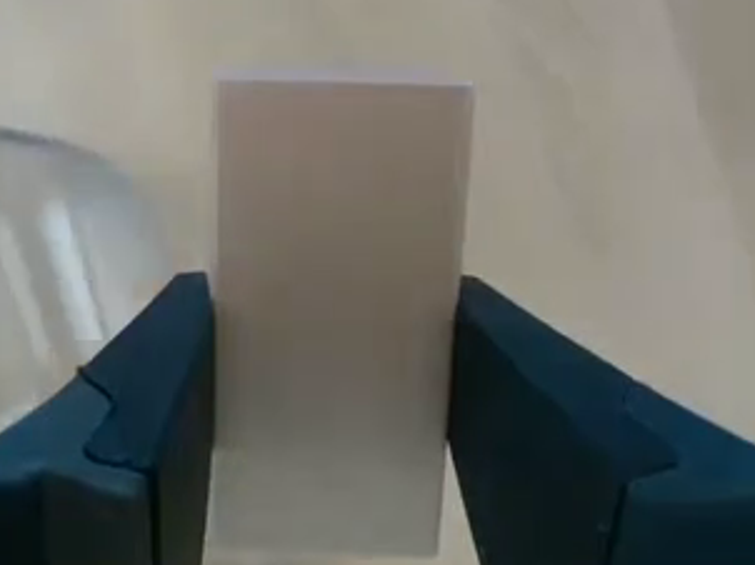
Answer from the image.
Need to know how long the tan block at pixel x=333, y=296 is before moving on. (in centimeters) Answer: My estimate is 5.7 cm.
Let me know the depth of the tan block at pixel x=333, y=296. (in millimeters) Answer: Estimated at 94 mm.
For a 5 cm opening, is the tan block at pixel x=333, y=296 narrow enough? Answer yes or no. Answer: yes
